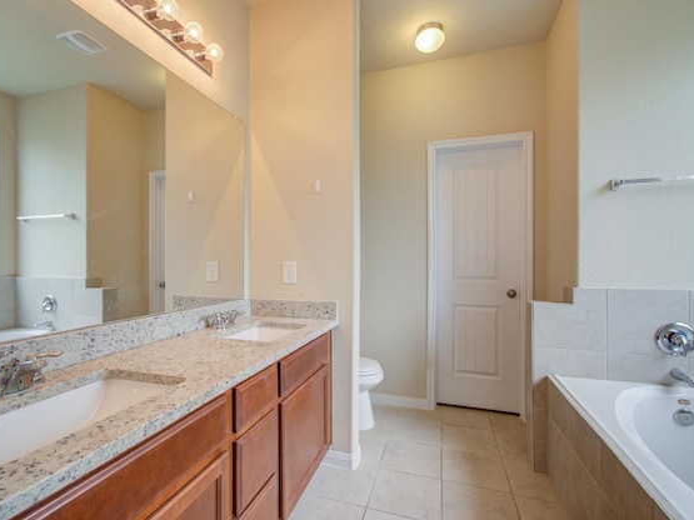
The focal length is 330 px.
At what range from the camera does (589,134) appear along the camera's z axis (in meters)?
1.85

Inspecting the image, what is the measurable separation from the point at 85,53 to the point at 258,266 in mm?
1232

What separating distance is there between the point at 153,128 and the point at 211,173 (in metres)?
0.38

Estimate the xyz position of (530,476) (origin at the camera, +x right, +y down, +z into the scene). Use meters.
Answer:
(0.99, 1.18, 1.85)

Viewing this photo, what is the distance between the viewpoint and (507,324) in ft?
8.49

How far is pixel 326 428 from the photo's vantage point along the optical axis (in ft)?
5.80

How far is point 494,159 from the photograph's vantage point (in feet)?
8.56

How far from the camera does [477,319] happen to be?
2.65 metres

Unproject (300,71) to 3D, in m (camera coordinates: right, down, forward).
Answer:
(-0.28, -1.11, 1.91)

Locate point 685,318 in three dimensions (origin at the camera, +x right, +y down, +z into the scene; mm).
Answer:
(1672, 289, 1738)

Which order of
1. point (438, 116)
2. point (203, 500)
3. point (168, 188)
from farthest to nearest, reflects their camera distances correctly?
point (438, 116) > point (168, 188) > point (203, 500)

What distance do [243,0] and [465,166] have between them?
1910 millimetres

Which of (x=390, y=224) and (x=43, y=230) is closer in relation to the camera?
(x=43, y=230)

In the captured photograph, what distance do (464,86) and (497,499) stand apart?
8.82ft

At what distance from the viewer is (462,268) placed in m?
2.67

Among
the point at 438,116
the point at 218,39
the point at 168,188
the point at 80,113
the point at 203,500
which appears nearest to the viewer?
the point at 203,500

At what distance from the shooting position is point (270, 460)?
120 centimetres

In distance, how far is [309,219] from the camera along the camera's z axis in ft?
6.20

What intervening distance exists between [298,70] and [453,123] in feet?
4.27

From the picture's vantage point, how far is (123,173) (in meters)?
1.22

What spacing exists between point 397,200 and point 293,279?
1226 millimetres

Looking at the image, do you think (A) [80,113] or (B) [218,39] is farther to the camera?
(B) [218,39]

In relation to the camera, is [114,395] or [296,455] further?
[296,455]
